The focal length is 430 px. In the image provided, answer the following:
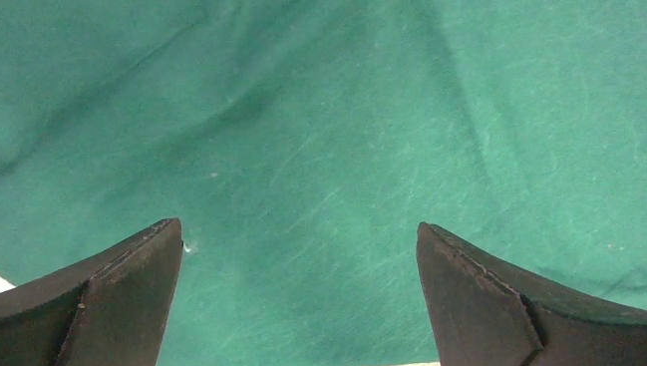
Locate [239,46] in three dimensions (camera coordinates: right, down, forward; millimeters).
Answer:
(-38, -61, 190)

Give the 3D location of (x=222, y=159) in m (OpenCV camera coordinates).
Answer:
(-0.052, -0.012, 0.219)

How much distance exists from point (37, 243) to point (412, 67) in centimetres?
23.4

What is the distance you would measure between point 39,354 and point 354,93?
0.524ft

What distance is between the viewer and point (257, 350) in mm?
281

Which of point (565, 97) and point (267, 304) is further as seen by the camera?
point (267, 304)

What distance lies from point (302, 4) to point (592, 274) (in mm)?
219

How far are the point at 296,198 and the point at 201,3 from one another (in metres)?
0.105

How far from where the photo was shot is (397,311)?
26.7 cm

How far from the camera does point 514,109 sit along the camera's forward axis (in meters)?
0.201

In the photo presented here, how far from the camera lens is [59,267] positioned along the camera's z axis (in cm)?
25.7

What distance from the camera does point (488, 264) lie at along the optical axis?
10.3 cm

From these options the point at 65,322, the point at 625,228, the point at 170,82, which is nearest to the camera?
the point at 65,322

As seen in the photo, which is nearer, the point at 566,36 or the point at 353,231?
the point at 566,36

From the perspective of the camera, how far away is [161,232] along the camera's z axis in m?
0.127

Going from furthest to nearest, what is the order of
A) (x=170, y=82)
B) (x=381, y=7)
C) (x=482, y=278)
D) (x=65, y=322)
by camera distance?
(x=170, y=82) → (x=381, y=7) → (x=482, y=278) → (x=65, y=322)

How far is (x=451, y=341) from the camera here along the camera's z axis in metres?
0.117

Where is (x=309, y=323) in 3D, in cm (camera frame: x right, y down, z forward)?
(-0.9, 8.8, 27.1)

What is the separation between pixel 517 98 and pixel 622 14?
0.050m

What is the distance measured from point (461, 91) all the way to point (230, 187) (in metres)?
0.124

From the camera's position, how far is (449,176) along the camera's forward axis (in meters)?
0.220

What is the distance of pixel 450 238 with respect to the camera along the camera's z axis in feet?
0.404
